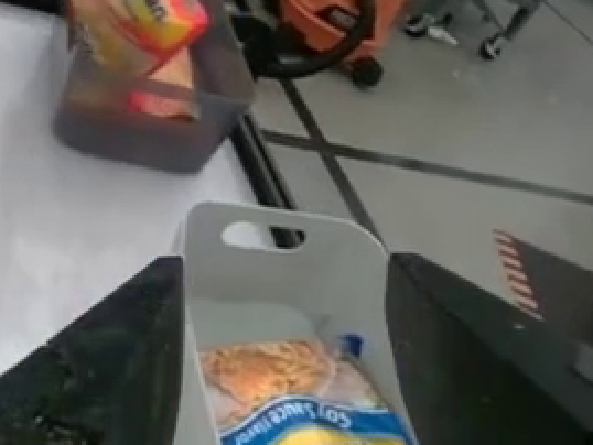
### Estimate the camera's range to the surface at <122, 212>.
0.48 m.

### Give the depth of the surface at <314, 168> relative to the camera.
2.29 m.

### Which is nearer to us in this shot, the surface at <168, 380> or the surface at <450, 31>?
The surface at <168, 380>.

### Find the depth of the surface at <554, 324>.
2.33 m.

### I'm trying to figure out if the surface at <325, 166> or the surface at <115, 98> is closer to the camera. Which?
The surface at <115, 98>.

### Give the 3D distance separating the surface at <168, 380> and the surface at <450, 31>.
4.12 m.

